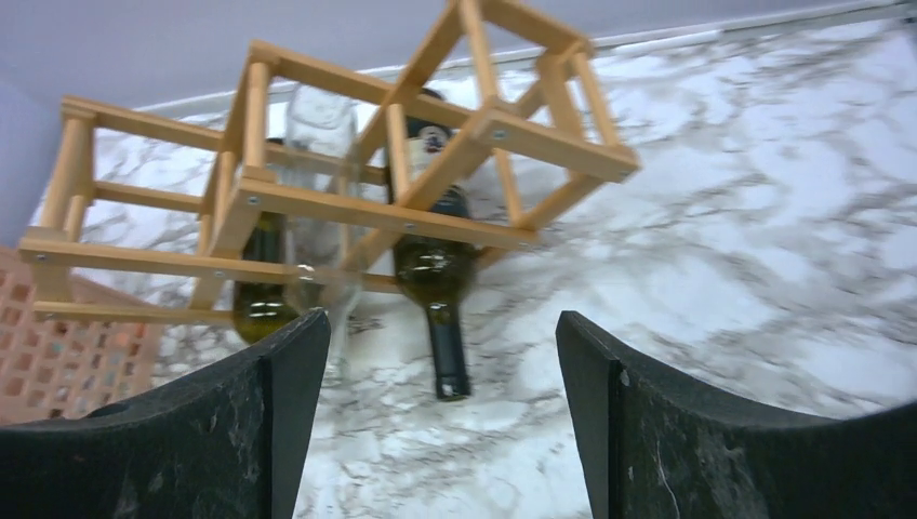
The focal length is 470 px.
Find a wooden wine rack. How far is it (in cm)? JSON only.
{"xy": [497, 132], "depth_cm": 25.8}
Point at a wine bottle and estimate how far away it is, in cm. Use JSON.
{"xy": [434, 262], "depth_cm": 38.0}
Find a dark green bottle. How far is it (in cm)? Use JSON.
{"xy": [262, 313], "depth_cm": 39.5}
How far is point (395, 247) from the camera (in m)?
0.397
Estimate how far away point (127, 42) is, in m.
0.610
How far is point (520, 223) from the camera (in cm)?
37.9
